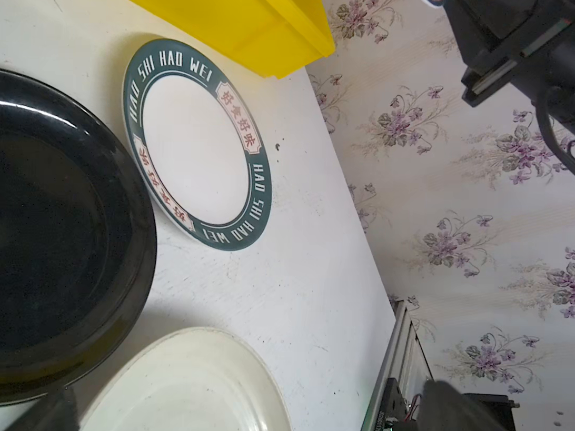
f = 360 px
- If a curtain were drawn across the photo starting from the right edge, would the lettered plate at pixel (200, 157) be hidden before the centre is?
- no
- Of right or left, which half of the picture contains the lettered plate at pixel (200, 157)?
- left
